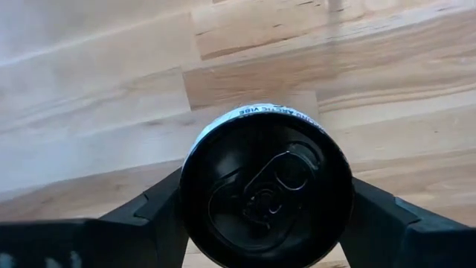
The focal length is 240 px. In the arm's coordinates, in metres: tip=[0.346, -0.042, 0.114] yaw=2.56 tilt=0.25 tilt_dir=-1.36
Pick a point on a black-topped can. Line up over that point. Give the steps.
Black-topped can: pixel (265, 189)
Spot straight below the gripper: (267, 175)
Error right in the image ≈ 0.002 m
Error up in the image ≈ 0.004 m
Image right, in the arm's axes = (cos(yaw), sin(yaw)) = (cos(2.56), sin(2.56)) = (-0.836, 0.549)
Image up, in the arm's axes = (-sin(yaw), cos(yaw)) = (-0.549, -0.836)
Move = error right * image right + error up * image up = 0.002 * (-0.836, 0.549) + 0.004 * (-0.549, -0.836) = (-0.004, -0.002) m
New position = tip + move = (0.346, -0.042) + (-0.004, -0.002) = (0.342, -0.044) m
Distance to move = sqrt((-0.004)^2 + (-0.002)^2) = 0.004 m
Lined up already (within 0.02 m)? 0.004 < 0.02, so yes
